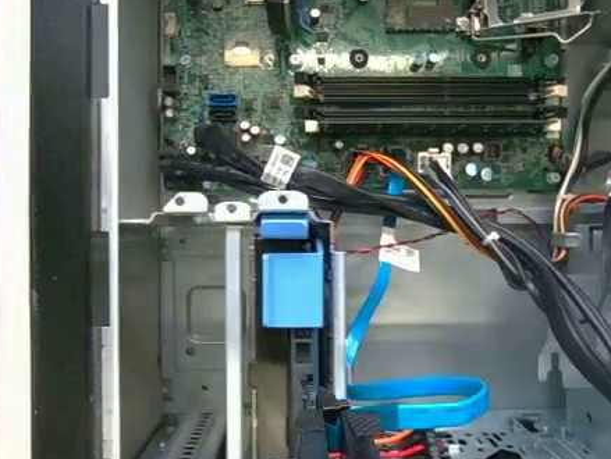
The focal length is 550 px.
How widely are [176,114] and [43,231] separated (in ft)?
0.551

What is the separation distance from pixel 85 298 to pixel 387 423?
0.117m

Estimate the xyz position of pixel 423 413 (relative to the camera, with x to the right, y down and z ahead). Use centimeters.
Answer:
(4.4, 6.9, 20.8)

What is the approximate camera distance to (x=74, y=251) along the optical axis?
0.176 meters

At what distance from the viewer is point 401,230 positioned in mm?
297

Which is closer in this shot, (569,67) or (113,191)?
(113,191)

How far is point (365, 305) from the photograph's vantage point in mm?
286

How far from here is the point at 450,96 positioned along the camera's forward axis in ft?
1.081

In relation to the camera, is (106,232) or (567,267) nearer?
(106,232)

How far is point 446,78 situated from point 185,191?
16.9cm

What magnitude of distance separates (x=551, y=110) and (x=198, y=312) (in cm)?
24.6

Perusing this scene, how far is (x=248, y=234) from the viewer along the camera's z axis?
0.652 ft

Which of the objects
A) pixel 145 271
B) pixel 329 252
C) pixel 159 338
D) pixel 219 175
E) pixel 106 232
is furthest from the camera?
pixel 159 338

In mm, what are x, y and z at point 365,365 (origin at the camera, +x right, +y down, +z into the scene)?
(38, 87, 354)

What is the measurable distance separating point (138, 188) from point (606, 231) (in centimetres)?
23.3

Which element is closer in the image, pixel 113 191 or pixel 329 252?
pixel 113 191

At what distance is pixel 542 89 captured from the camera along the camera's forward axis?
12.73 inches

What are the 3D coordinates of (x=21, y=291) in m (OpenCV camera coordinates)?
(-0.182, 0.040, 0.350)

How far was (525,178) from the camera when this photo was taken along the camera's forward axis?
337 millimetres

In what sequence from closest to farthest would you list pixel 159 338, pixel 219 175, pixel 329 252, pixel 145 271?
pixel 329 252, pixel 219 175, pixel 145 271, pixel 159 338

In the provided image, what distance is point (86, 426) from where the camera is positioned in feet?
0.581

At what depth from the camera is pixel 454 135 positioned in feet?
1.077

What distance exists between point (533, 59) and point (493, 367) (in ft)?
0.640
